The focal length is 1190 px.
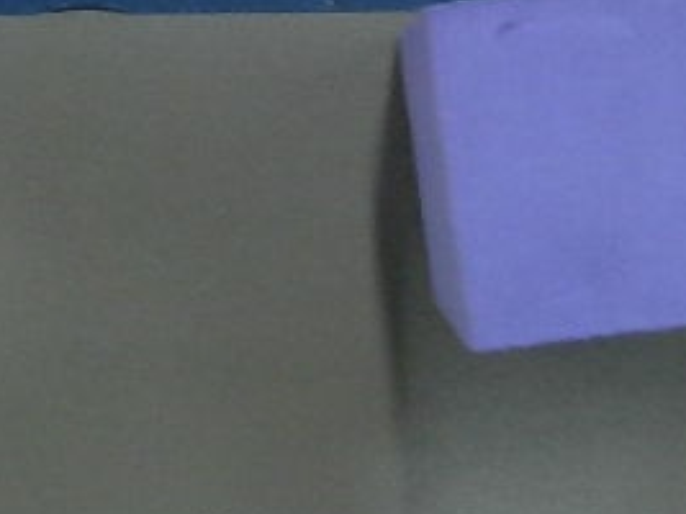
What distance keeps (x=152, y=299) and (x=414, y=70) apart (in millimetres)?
85

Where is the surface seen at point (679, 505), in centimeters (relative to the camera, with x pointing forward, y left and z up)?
(27.5, -7.3, -5.3)

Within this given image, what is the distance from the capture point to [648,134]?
0.204m

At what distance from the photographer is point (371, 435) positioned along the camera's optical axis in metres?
0.270

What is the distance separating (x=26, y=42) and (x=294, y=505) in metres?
0.119

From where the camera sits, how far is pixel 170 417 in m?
0.268

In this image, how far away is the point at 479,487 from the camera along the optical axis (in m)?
0.273

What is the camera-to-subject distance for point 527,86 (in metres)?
0.203

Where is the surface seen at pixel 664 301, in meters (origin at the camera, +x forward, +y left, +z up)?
(0.208, -0.054, -0.007)

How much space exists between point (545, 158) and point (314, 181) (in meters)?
0.071

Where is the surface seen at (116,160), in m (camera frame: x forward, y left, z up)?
(0.261, 0.050, 0.021)

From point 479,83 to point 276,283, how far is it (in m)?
0.082

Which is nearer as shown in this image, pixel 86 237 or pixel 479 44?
pixel 479 44

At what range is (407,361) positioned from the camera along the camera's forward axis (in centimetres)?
26.9

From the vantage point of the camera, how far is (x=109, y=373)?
0.875 feet

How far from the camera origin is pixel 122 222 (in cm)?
26.2

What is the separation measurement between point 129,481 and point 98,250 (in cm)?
5.2

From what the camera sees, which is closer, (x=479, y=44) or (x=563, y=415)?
(x=479, y=44)

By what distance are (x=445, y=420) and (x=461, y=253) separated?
0.243 feet

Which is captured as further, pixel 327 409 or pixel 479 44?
pixel 327 409

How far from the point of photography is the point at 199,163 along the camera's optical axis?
0.261 meters
